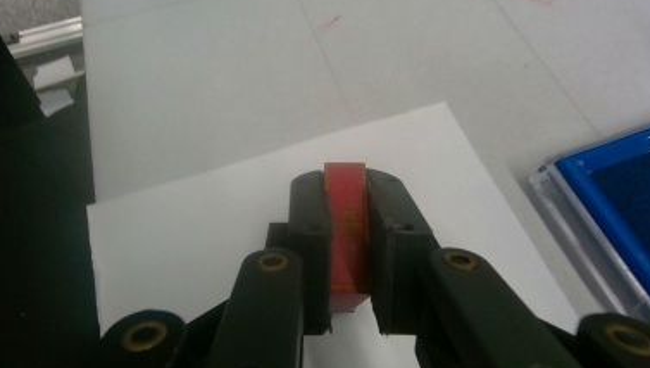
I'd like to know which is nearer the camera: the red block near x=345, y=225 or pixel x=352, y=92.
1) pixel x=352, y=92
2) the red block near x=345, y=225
2)

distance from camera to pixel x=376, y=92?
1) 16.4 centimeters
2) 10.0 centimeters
1)

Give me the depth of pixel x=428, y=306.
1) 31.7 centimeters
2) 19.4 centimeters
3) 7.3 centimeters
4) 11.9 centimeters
3)

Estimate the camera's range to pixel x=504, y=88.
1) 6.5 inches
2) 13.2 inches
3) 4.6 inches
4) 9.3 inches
1)

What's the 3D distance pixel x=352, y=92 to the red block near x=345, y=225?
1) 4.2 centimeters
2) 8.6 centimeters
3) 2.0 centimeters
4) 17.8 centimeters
2)

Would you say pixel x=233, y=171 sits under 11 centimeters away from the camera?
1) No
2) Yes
1)

